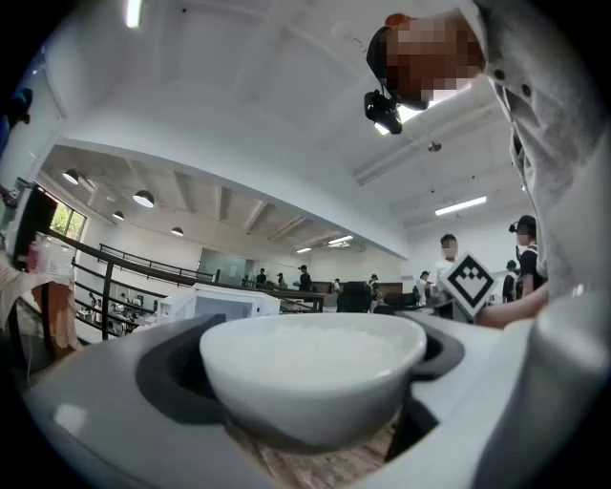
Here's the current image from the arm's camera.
- For this image, determine the depth of the point at (209, 229).
Options: 489 centimeters | 309 centimeters
- 489 centimeters
- Which is closest to the camera between the point at (379, 223) and the point at (271, 272)?
Options: the point at (379, 223) | the point at (271, 272)
- the point at (379, 223)
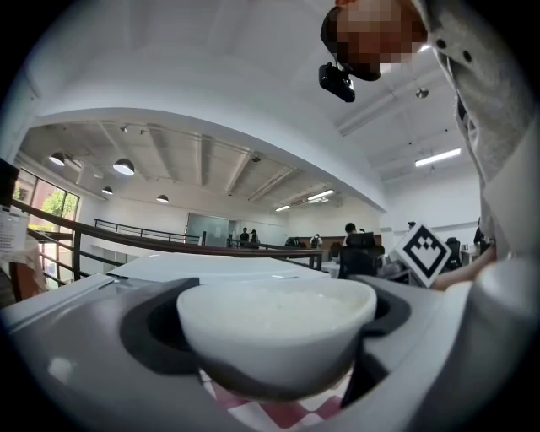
- For this image, determine the depth of the point at (226, 219).
Options: 272 centimeters | 533 centimeters
- 533 centimeters
- Which is closest to the camera between the point at (234, 213) and the point at (361, 129)?
Options: the point at (361, 129) | the point at (234, 213)
- the point at (361, 129)
